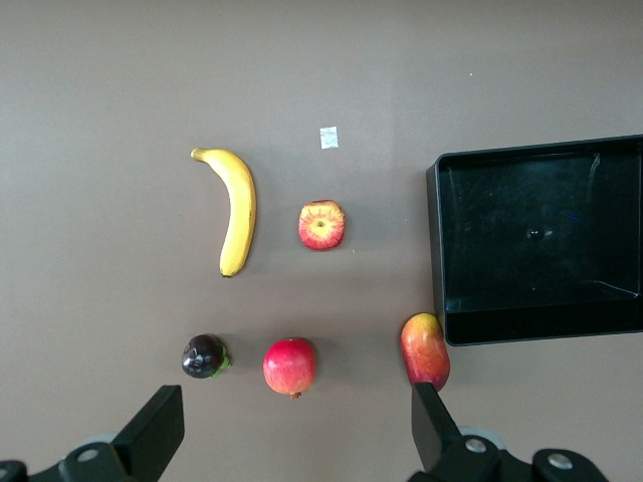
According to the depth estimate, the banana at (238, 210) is twenty-one inches from the camera.
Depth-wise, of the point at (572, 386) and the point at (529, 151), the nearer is the point at (529, 151).
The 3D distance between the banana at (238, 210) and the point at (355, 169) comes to seven inches.
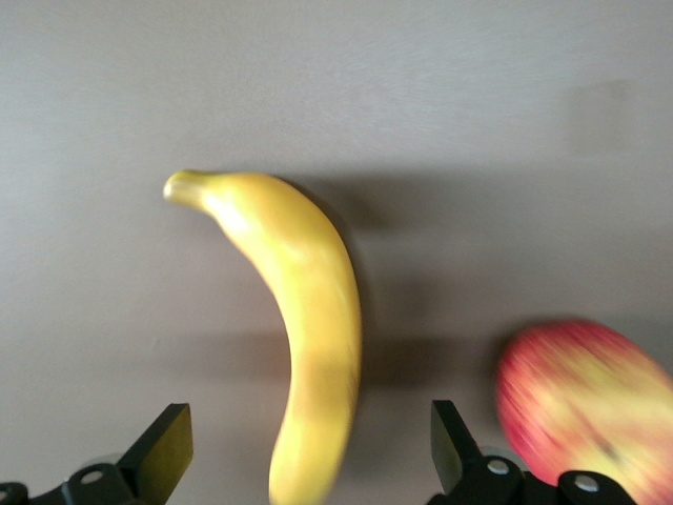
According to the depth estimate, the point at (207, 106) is eight inches from the camera.
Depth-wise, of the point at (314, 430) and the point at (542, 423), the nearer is the point at (542, 423).
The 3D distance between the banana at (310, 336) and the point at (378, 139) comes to four inches.
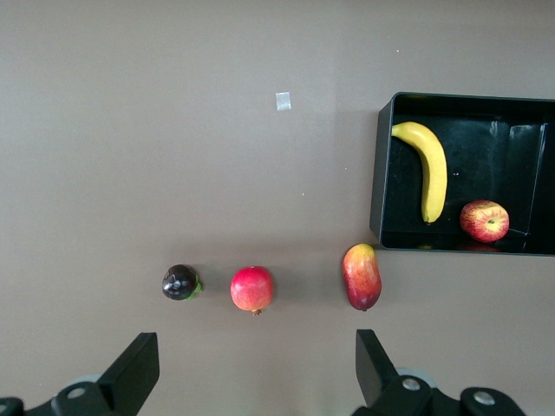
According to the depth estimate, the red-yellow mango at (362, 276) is twenty-three inches from the camera.
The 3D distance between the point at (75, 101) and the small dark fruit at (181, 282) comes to fifteen inches.
